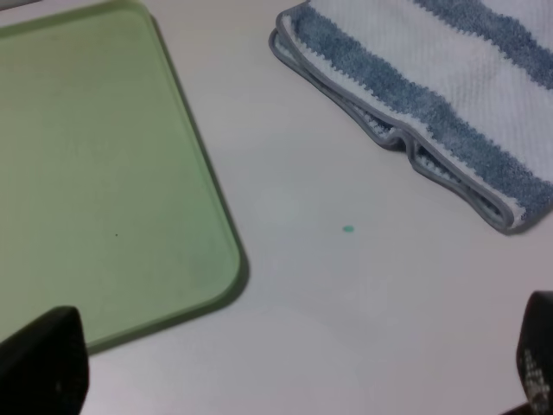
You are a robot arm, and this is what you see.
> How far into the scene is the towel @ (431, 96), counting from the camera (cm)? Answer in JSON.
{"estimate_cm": 44.9}
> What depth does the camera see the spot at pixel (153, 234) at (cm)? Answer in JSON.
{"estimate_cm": 41.6}
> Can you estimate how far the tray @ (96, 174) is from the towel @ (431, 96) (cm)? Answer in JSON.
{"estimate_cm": 29.4}
